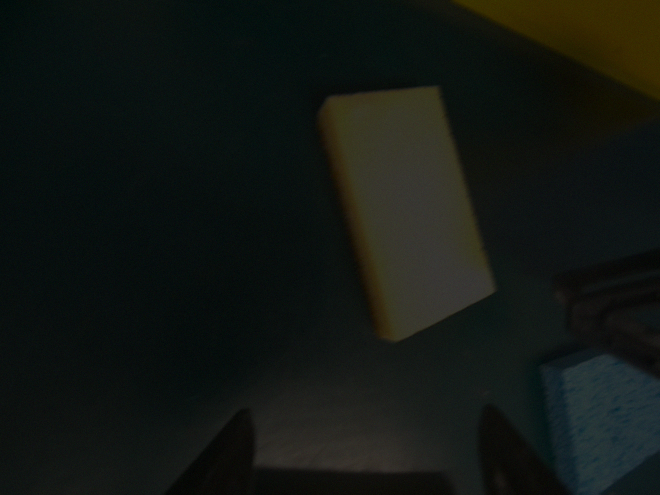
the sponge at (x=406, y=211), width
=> 6.8 centimeters
